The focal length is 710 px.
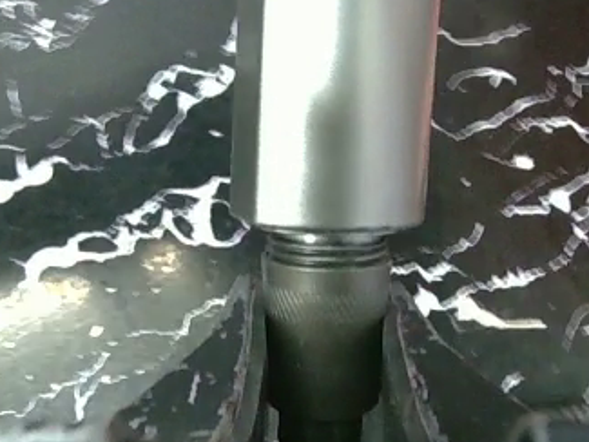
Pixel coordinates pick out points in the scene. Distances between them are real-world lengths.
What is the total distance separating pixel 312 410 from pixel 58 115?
19.9 centimetres

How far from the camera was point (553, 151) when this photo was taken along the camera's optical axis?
0.925 feet

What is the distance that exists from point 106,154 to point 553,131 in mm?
178

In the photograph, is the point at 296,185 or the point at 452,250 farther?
the point at 452,250

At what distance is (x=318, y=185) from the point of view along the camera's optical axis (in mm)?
110

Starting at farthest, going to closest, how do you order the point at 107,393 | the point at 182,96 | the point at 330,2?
the point at 182,96 > the point at 107,393 > the point at 330,2

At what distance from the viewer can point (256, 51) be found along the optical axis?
0.369ft

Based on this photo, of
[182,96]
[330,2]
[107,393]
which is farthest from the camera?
[182,96]

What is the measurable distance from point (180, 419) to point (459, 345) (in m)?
0.20

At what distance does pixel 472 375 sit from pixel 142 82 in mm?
222

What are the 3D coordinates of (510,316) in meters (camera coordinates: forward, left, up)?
(0.265, -0.082, -0.036)

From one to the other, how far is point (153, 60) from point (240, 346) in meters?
0.20

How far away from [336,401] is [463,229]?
0.553 ft

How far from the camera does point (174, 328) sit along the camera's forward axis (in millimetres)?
260

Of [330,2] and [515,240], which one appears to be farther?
[515,240]

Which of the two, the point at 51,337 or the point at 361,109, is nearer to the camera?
the point at 361,109

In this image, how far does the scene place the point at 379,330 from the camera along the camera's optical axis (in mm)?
117

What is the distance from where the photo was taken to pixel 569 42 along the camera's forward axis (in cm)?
29.4

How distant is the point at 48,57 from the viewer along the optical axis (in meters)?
0.28

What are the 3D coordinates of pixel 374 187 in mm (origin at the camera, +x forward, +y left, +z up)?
(111, -13, 5)

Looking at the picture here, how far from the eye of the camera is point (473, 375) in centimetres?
9.1

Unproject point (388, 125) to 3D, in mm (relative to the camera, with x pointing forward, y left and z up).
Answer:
(110, -15, 15)

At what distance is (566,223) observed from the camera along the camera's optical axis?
0.901 feet
